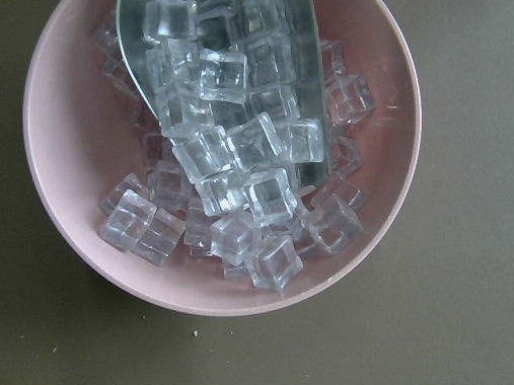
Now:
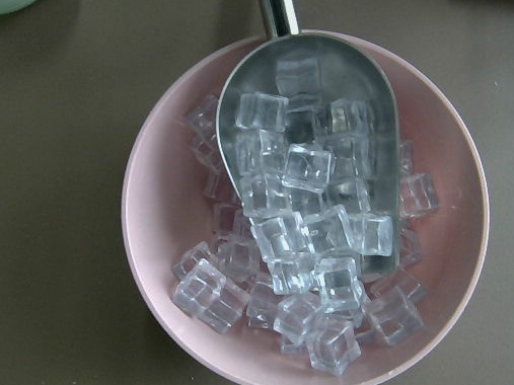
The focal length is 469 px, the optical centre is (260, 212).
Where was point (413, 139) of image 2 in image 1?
[341, 39]
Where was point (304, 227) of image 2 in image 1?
[227, 140]
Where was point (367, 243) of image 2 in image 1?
[295, 150]
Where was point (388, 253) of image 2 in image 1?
[320, 159]
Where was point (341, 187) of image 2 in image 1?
[265, 96]
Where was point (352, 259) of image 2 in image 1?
[283, 170]
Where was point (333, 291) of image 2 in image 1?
[266, 205]
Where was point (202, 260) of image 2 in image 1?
[127, 191]
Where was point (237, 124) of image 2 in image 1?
[146, 37]
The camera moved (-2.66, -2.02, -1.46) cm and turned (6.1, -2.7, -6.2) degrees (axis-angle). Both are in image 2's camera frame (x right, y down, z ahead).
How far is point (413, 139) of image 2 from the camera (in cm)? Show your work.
Same point in image 1: (341, 39)
Lens distortion: small
Corrected for the turn = (341, 39) rotated by (-6.1, 2.7, 6.2) degrees = (376, 103)
Disparity in x = 376 − 413 = -37 px
Pixels from centre = 376 − 260 = 116 px
Depth = (focal length × move right − pixels from centre × move ahead) ÷ disparity = (469 × (-2.66) − 116 × (-1.46)) ÷ (-37) = (-1247.54 − (-169.36)) ÷ (-37) = -1078.18 ÷ (-37) = 29.1 cm
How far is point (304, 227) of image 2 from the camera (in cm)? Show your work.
Same point in image 1: (227, 140)
Lens distortion: small
Corrected for the turn = (227, 140) rotated by (-6.1, 2.7, 6.2) degrees = (255, 189)
Disparity in x = 255 − 304 = -49 px
Pixels from centre = 255 − 260 = -5 px
Depth = (focal length × move right − pixels from centre × move ahead) ÷ disparity = (469 × (-2.66) − (-5) × (-1.46)) ÷ (-49) = (-1247.54 − 7.3) ÷ (-49) = -1254.84 ÷ (-49) = 25.6 cm
